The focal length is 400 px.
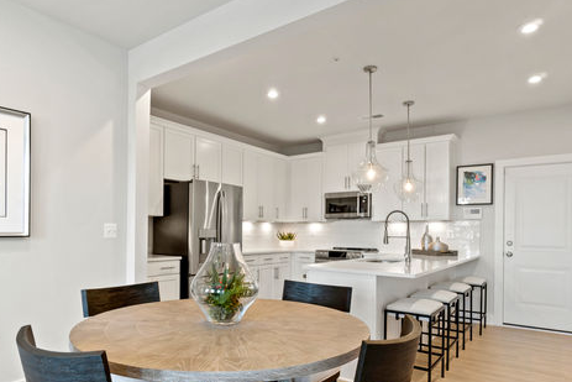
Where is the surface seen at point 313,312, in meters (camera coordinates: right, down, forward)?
(0.12, 0.57, 1.83)

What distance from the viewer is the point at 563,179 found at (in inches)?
184

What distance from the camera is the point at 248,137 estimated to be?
6232 mm

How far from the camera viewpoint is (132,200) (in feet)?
10.3

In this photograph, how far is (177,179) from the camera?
14.6 ft

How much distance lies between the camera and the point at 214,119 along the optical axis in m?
5.29

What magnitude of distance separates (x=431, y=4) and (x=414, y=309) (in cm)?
203

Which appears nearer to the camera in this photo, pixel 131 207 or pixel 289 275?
pixel 131 207

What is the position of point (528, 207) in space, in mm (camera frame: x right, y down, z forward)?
(2827, 212, 4837)

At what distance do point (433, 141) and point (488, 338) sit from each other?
2431 millimetres

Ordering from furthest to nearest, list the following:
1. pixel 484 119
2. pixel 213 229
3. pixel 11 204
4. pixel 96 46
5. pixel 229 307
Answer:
pixel 484 119 > pixel 213 229 > pixel 96 46 > pixel 11 204 > pixel 229 307

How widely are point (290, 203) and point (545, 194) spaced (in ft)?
11.0

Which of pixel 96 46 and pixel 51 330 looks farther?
pixel 96 46

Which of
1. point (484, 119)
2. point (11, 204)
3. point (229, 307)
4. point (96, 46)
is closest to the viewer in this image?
point (229, 307)

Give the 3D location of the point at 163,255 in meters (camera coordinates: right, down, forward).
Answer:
(-1.35, 0.72, 4.30)

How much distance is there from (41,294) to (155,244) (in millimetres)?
1866

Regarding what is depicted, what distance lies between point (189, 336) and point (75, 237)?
185 cm

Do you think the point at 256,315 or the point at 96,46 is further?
the point at 96,46

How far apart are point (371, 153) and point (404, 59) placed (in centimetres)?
80

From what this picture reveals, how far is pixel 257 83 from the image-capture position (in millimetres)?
4036

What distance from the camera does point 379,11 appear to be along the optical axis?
9.14 ft

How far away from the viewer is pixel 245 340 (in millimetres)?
1352

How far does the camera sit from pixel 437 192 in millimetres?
5190
